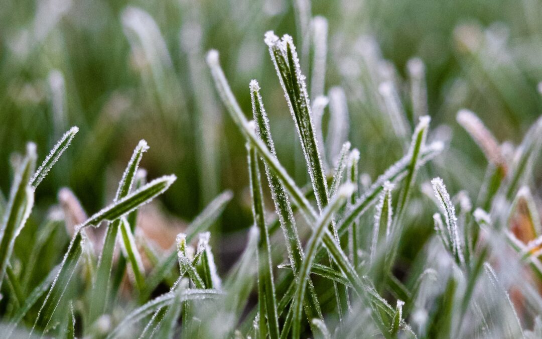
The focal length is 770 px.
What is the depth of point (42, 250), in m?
0.166
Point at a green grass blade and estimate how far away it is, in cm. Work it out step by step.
Pixel: (281, 199)
Edge pixels: (250, 82), (312, 316)
Size in pixels = sqrt((312 - 250)**2 + (316 - 82)**2) = 242 px
Actual size ~ 4.3 cm
Distance from the camera = focal length * actual size / size in pixels = 770 * 4.3 / 242 = 13.7 cm
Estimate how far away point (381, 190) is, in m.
0.142
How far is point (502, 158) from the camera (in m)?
0.182
